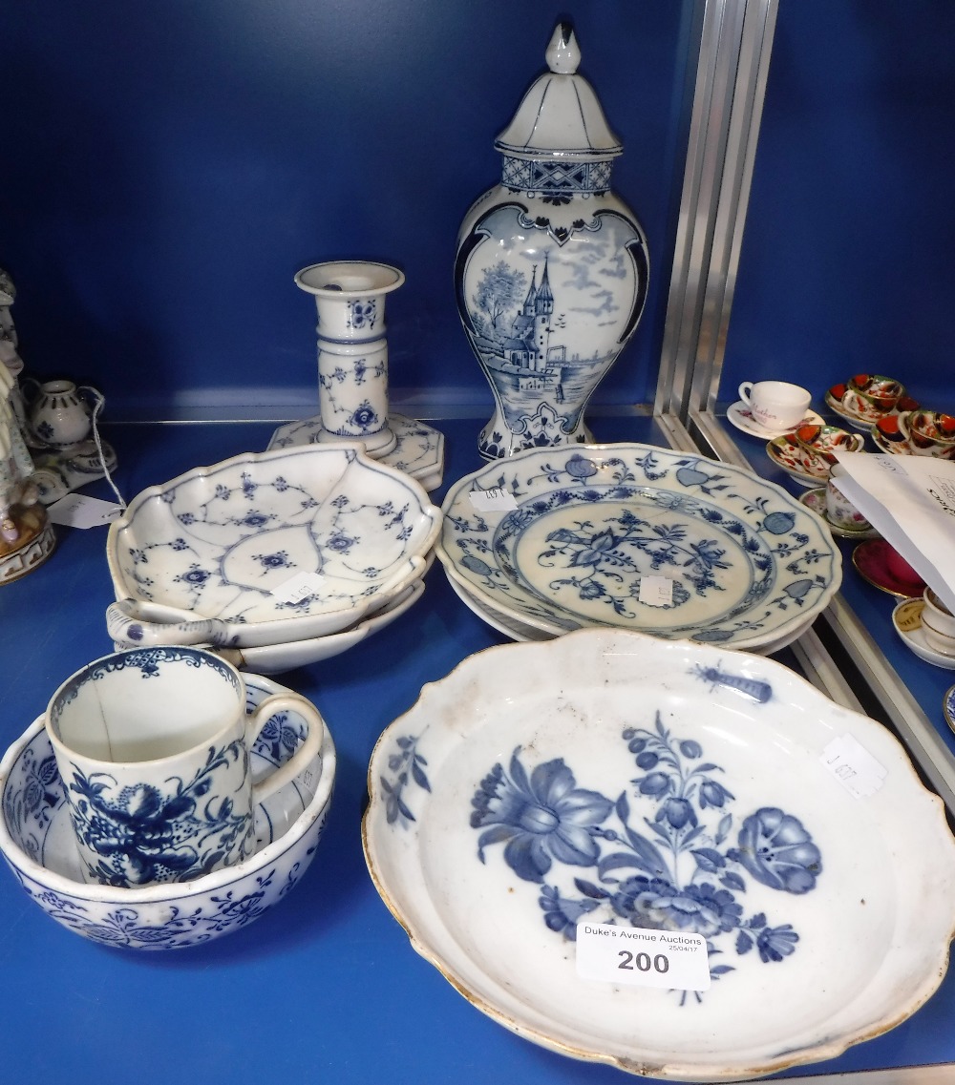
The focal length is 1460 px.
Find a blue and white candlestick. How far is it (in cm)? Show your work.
Location: (351, 349)
Edges: (345, 260), (369, 453)
Apparent size = √((369 - 345)² + (453 - 260)²) = 194 px
Actual size ≈ 12.7 cm
Distance from the camera = focal length · actual size / apparent size = 1460 · 12.7 / 194 = 95.6 cm
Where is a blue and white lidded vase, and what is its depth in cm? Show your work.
Location: (549, 263)
Edges: (533, 446), (569, 26)
Apparent size = √((569 - 533)² + (446 - 26)²) = 422 px
Actual size ≈ 25.8 cm
Distance from the camera = focal length · actual size / apparent size = 1460 · 25.8 / 422 = 89.3 cm
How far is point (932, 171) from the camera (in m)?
0.979
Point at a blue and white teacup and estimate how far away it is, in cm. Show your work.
Location: (165, 764)
Edges: (92, 881), (225, 664)
Apparent size = √((225 - 92)² + (881 - 664)²) = 255 px
Actual size ≈ 11.1 cm
Distance from the camera = focal length · actual size / apparent size = 1460 · 11.1 / 255 = 63.6 cm
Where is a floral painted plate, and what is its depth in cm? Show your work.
Location: (637, 545)
Edges: (445, 522), (838, 568)
Apparent size = √((838 - 445)² + (568 - 522)²) = 396 px
Actual size ≈ 23.3 cm
Distance from the camera = focal length · actual size / apparent size = 1460 · 23.3 / 396 = 85.9 cm
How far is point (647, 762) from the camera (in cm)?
72.7
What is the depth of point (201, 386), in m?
1.059
